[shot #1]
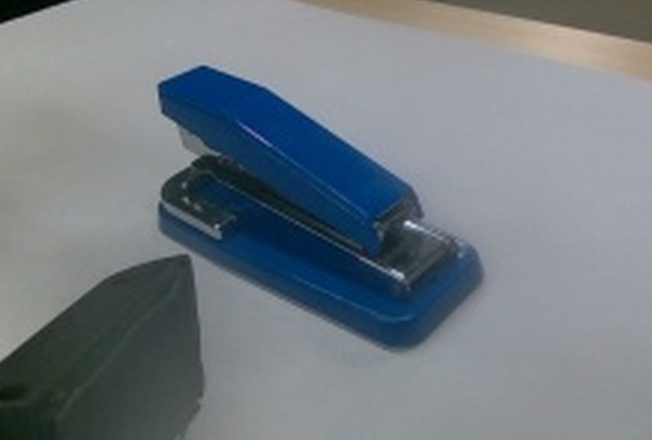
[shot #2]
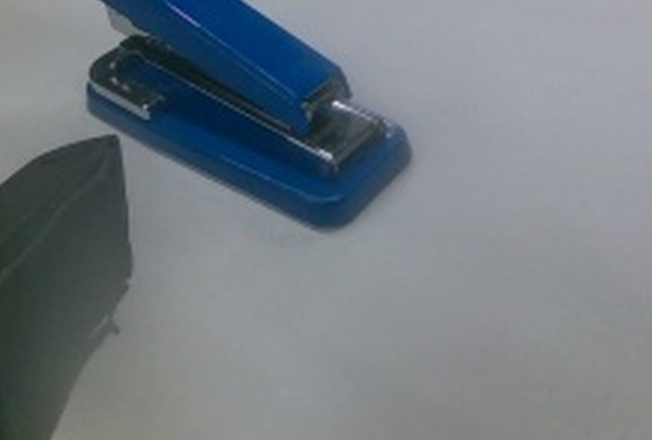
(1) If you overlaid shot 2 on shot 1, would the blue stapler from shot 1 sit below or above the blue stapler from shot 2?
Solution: below
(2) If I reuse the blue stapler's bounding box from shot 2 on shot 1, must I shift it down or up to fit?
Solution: down
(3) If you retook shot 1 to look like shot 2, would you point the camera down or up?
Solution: down
